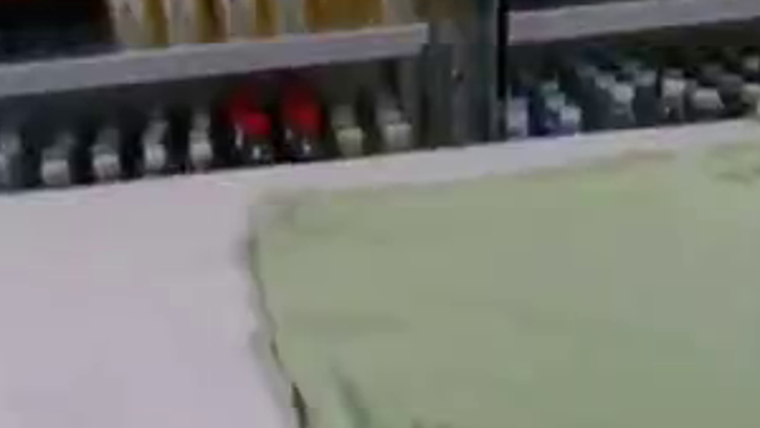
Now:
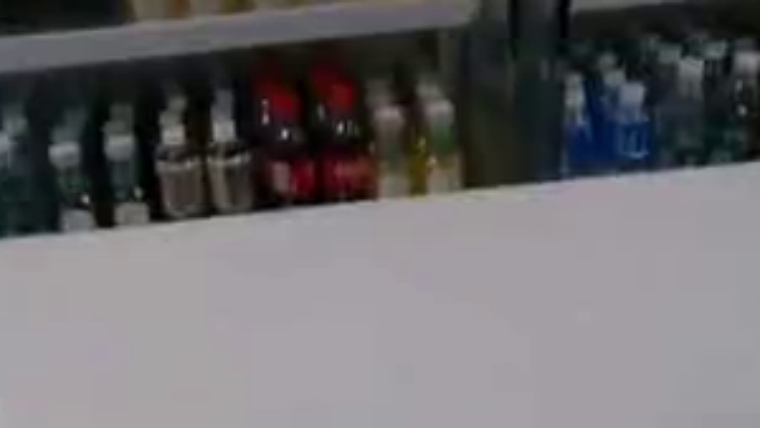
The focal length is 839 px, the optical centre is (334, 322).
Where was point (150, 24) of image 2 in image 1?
[134, 53]
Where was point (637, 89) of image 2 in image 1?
[574, 111]
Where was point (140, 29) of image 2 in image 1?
[125, 57]
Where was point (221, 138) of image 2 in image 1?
[198, 155]
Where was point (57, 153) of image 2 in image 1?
[48, 169]
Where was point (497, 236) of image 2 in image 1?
[401, 187]
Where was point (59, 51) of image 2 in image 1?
[52, 77]
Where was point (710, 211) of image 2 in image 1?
[568, 168]
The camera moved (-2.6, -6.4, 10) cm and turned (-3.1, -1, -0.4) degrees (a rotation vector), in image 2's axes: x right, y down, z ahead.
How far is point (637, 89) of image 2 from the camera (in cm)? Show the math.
Match in image 1: (574, 111)
Lens distortion: small
Without the rotation = (574, 111) rotated by (3.1, 1, 0.4) degrees = (595, 63)
Shift in x = 595 − 637 = -42 px
Pixels from centre = 595 − 334 = 261 px
Depth = (focal length × move right − pixels from centre × move ahead) ÷ shift = (839 × (-2.6) − 261 × 10) ÷ (-42) = (-2181.4 − 2610) ÷ (-42) = -4791.4 ÷ (-42) = 114.1 cm
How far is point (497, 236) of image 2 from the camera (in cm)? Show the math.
Match in image 1: (401, 187)
Lens distortion: small
Without the rotation = (401, 187) rotated by (3.1, 1, 0.4) degrees = (418, 140)
Shift in y = 140 − 236 = -96 px
Pixels from centre = 140 − 322 = -182 px
Depth = (focal length × move down − pixels from centre × move ahead) ÷ shift = (839 × (-6.4) − (-182) × 10) ÷ (-96) = (-5369.6 − (-1820)) ÷ (-96) = -3549.6 ÷ (-96) = 37.0 cm
